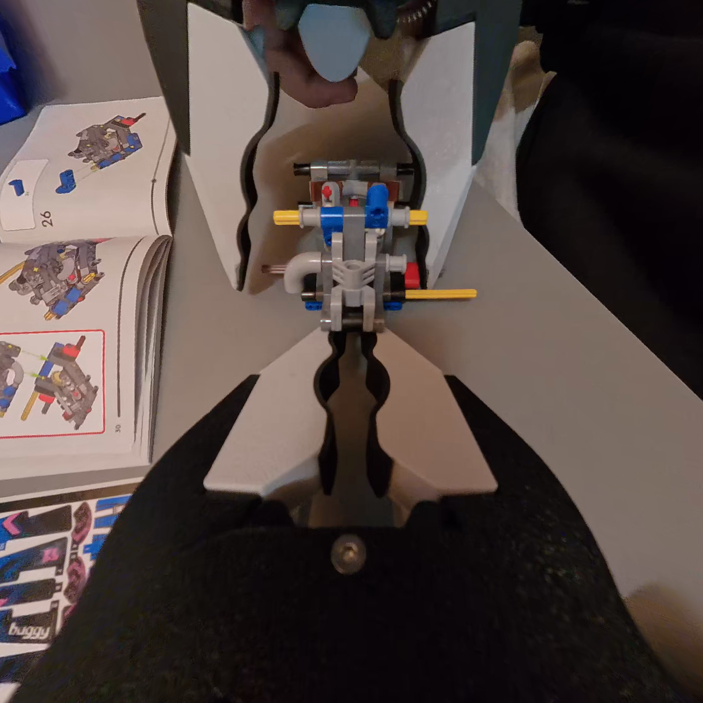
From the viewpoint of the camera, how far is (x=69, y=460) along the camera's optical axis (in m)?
0.15

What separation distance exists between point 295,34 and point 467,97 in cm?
7.7

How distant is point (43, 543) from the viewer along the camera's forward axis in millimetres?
137

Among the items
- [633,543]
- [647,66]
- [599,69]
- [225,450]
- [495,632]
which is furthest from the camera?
[599,69]

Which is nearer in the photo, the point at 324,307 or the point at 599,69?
the point at 324,307

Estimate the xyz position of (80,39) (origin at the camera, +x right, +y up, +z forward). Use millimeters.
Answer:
(-229, 264, 249)

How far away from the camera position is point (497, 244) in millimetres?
185

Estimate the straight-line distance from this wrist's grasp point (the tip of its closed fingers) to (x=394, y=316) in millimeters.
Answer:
31

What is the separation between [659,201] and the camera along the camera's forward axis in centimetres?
17.4

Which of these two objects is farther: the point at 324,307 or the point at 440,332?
the point at 440,332

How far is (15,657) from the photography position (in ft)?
0.41

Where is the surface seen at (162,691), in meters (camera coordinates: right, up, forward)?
(-0.024, -0.043, 0.037)

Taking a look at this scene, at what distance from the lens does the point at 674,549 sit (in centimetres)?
13.4

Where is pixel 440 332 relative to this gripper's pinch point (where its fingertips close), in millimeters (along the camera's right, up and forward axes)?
(51, -4, 15)

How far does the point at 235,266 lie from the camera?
0.466 ft

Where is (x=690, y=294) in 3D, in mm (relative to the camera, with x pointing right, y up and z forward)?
(197, 33, 171)

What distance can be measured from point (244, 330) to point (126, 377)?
0.06 metres

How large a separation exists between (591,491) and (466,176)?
0.16 metres

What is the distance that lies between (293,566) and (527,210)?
0.923ft

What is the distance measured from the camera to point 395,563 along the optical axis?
4.9 centimetres

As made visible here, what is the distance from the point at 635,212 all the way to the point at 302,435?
0.24 meters

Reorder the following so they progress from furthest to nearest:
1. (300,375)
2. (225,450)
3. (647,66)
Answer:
1. (647,66)
2. (300,375)
3. (225,450)

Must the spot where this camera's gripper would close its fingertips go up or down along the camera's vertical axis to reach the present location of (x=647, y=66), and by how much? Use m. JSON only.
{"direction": "up", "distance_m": 0.148}

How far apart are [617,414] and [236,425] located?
18.4cm

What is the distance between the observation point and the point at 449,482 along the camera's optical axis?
6.5cm

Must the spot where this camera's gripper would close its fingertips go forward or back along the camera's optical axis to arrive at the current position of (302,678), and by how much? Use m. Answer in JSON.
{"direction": "back", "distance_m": 0.115}
